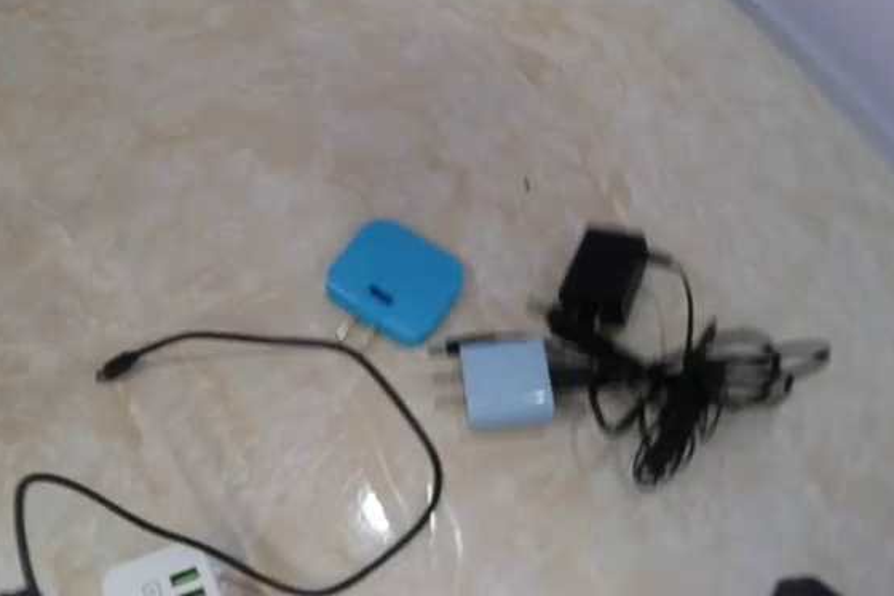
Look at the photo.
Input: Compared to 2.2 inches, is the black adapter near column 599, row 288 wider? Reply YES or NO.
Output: NO.
